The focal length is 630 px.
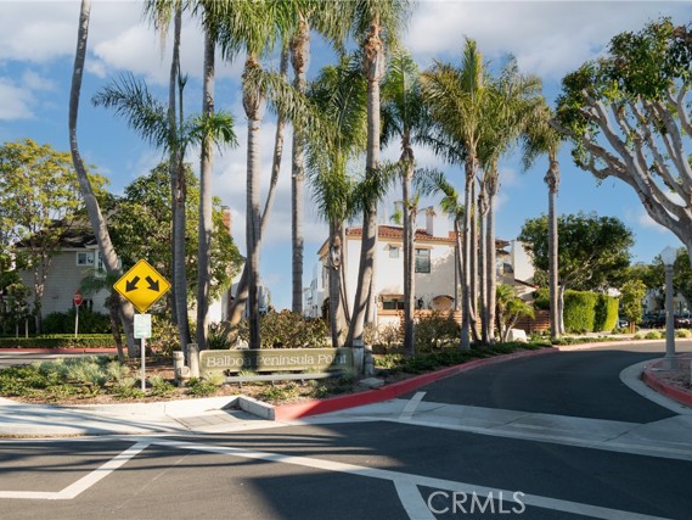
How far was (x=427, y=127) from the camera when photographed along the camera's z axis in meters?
23.1

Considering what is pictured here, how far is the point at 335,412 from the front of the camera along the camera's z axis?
12251 millimetres

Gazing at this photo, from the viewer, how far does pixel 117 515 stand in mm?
6038

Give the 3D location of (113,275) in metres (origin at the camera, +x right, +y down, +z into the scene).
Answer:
(-6.61, 0.45, 17.91)

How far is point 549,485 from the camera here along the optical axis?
6.92m

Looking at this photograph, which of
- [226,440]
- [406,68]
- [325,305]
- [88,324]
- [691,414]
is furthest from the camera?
[88,324]

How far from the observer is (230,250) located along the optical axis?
3361cm

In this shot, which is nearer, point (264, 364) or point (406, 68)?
point (264, 364)

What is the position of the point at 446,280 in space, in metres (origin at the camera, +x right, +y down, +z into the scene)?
(6.78, 1.39, 42.17)

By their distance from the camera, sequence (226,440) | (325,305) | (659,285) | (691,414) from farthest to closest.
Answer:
(659,285) → (325,305) → (691,414) → (226,440)

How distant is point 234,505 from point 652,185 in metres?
12.1

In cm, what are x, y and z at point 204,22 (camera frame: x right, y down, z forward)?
(-345, -581, 1539)

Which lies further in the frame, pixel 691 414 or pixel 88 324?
pixel 88 324

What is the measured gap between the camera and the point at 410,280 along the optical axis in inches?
868

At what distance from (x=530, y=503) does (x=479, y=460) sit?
68.6 inches

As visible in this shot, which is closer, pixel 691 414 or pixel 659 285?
pixel 691 414

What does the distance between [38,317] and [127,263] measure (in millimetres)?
8684

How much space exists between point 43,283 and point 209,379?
27.7m

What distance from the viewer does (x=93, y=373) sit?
14.7 meters

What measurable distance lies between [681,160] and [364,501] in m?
11.0

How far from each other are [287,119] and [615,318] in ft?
121

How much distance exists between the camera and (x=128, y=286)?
13.5m

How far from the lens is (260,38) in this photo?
49.8 ft
